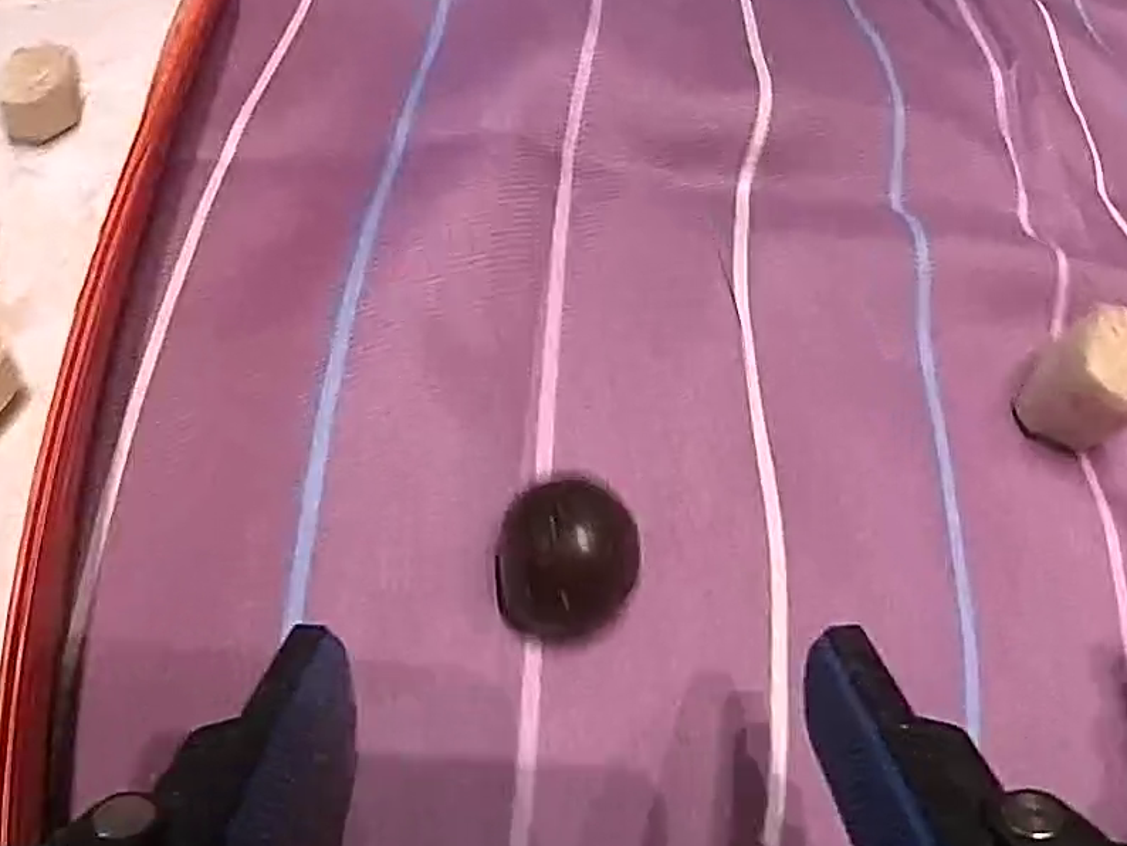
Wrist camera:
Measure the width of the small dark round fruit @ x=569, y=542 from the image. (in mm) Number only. 24
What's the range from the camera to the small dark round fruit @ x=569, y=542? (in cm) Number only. 14
